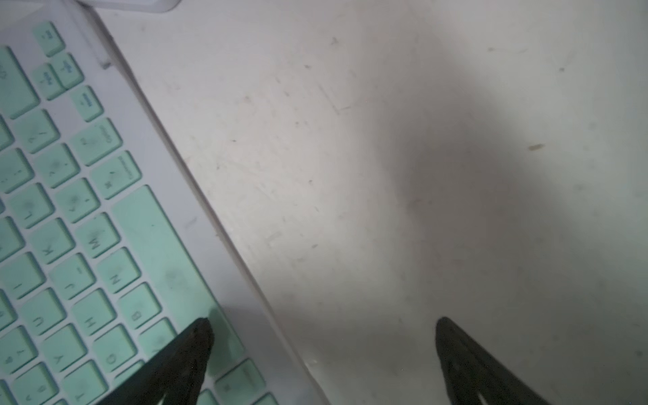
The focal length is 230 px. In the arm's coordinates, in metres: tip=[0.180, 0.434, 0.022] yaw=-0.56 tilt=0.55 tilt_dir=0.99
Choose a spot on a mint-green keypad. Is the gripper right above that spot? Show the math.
Mint-green keypad: at (73, 277)
Going straight down, the gripper lands at: (323, 318)
Gap right in the image ≈ -0.110 m
Gap up in the image ≈ 0.018 m
Image right, in the arm's axes = (cos(yaw), sin(yaw)) = (cos(-0.56), sin(-0.56)) = (0.847, -0.531)
Image up, in the arm's axes = (-sin(yaw), cos(yaw)) = (0.531, 0.847)
Move = gap right · image right + gap up · image up = -0.110 · (0.847, -0.531) + 0.018 · (0.531, 0.847) = (-0.084, 0.074) m
Target = tip + move = (0.180, 0.434) + (-0.084, 0.074) = (0.096, 0.508) m
Length of the move = √((-0.084)² + 0.074²) = 0.112 m
Lined up (within 0.02 m)? 0.112 ≥ 0.02, so no
